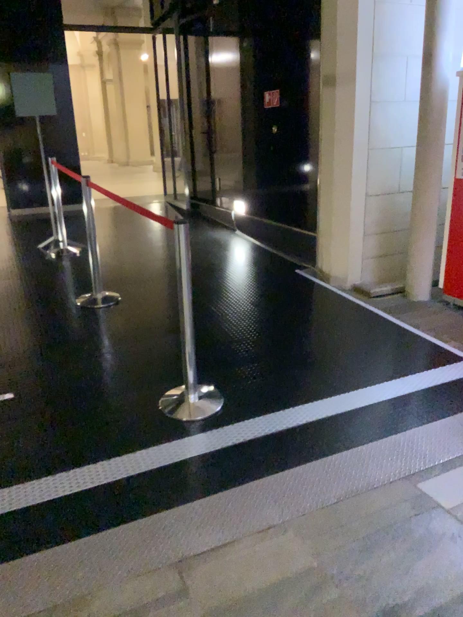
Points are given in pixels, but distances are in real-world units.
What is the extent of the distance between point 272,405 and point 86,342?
4.68 ft

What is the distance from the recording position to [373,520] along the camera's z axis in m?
2.01

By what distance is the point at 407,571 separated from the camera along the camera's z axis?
1780mm

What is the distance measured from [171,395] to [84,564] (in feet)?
3.78

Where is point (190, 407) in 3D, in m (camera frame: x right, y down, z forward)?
(-0.21, 0.57, 2.77)

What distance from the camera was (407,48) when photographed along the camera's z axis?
175 inches

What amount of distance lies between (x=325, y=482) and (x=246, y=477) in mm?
345

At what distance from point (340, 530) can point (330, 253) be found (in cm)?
317

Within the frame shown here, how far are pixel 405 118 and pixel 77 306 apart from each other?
3.28 meters

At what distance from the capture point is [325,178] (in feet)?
15.3

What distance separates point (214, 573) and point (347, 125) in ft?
12.2

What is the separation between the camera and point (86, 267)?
4.10m

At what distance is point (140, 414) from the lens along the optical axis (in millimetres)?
2721

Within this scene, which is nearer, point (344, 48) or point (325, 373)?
point (325, 373)

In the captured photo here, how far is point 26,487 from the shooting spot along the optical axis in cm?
219

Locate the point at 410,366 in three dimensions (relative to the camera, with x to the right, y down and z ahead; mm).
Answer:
(1111, 400, 3193)

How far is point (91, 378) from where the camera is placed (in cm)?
307

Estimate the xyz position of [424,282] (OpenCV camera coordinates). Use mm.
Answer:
(1652, -168, 4391)

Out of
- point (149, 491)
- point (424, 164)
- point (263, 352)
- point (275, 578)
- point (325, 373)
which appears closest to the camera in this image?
point (275, 578)

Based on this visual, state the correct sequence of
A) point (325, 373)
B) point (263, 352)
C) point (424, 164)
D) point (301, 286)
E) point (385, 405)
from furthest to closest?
point (301, 286)
point (424, 164)
point (263, 352)
point (325, 373)
point (385, 405)

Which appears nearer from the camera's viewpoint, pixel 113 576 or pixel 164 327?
pixel 113 576

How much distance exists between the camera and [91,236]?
4.07 metres
